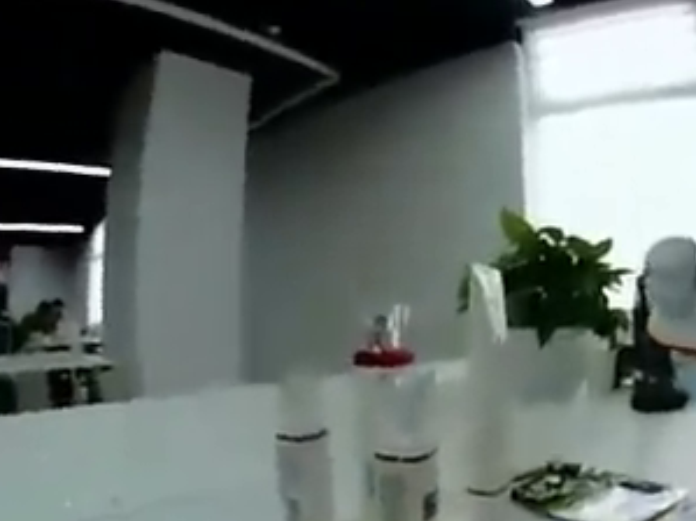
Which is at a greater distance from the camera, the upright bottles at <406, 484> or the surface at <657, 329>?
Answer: surface at <657, 329>
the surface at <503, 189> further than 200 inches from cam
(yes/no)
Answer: no
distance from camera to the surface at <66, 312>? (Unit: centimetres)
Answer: 459.5
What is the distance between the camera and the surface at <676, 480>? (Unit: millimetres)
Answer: 342
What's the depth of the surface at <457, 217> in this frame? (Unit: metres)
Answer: 2.676
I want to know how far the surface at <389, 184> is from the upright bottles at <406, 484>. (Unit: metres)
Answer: 2.866
